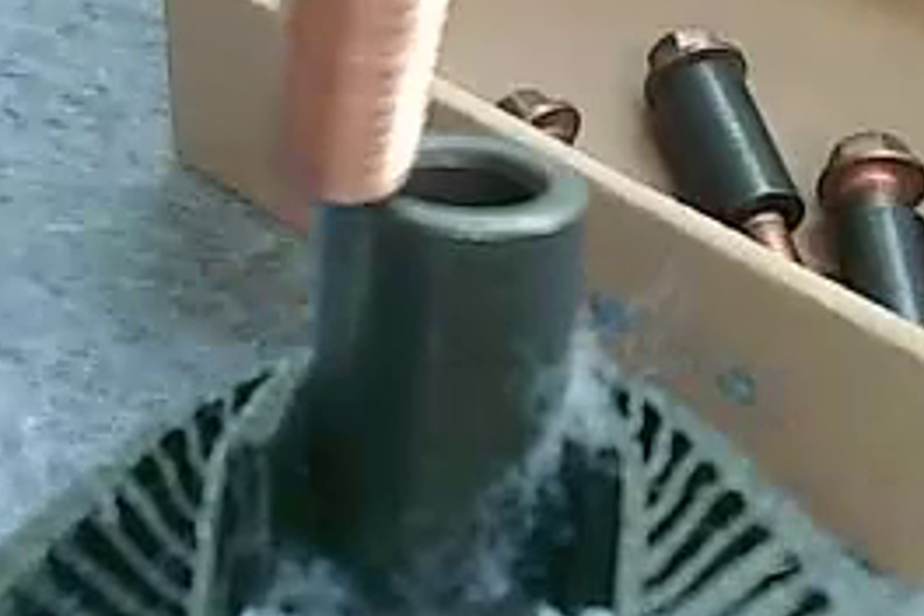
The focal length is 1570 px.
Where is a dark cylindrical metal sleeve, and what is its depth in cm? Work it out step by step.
Pixel: (456, 278)
Edge pixels: (309, 397), (557, 413)
Apparent size = √((557 − 309)² + (413 − 397)²) = 249 px
Actual size ≈ 1.8 cm
Depth = focal length × actual size ÷ apparent size = 1570 × 1.8 ÷ 249 = 11.3 cm
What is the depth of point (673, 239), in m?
0.232
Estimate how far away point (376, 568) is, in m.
0.113
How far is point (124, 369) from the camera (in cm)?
26.0
